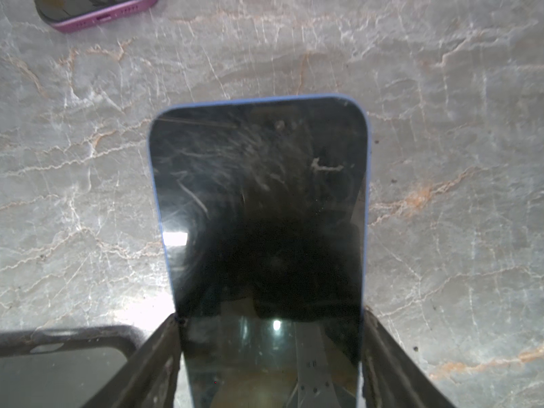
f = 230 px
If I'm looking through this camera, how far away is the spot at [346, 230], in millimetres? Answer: 81
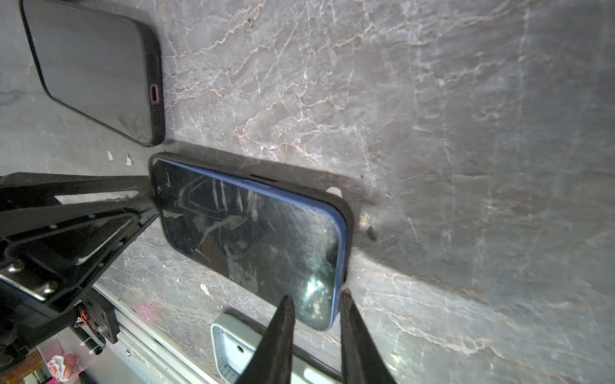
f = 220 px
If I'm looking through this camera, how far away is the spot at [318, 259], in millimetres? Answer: 107
